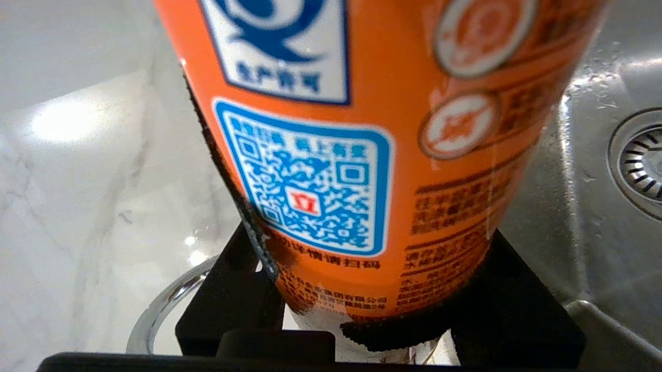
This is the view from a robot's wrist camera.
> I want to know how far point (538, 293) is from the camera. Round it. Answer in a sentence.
That's 7cm.
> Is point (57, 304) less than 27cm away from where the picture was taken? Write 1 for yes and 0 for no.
0
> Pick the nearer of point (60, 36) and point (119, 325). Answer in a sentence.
Point (60, 36) is nearer.
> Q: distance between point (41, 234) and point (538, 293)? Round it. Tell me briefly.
About 42cm apart.
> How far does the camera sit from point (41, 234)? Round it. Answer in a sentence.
The depth is 33cm.
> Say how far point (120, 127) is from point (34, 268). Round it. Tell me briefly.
Around 17cm.
